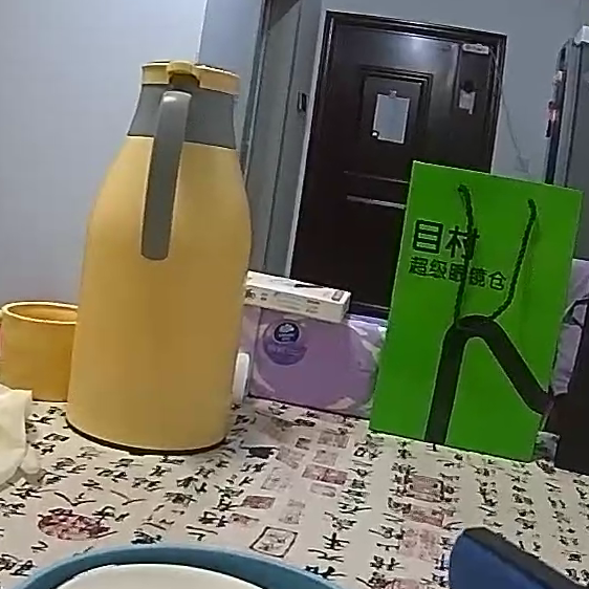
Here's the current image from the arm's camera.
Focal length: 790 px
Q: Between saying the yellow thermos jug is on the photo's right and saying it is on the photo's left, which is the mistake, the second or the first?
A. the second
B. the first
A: B
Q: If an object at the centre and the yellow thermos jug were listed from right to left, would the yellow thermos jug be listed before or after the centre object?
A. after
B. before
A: A
